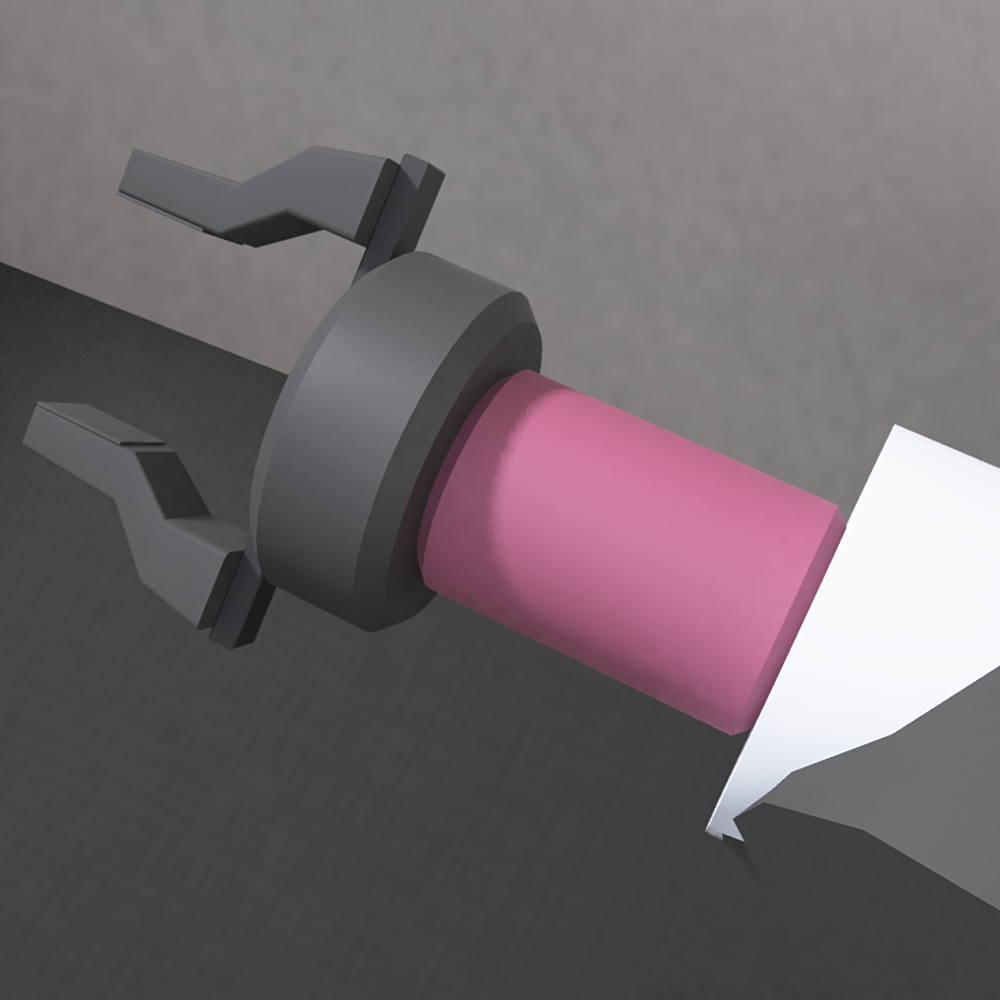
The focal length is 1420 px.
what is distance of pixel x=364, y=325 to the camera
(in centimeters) About 24.9 cm.
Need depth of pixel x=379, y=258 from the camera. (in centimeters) It's 27.4 cm away.
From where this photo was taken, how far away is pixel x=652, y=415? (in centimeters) It's roughly 45.2 cm from the lens.
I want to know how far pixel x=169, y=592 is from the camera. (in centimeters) Depth: 28.0 cm.
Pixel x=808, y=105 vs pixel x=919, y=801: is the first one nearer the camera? No.
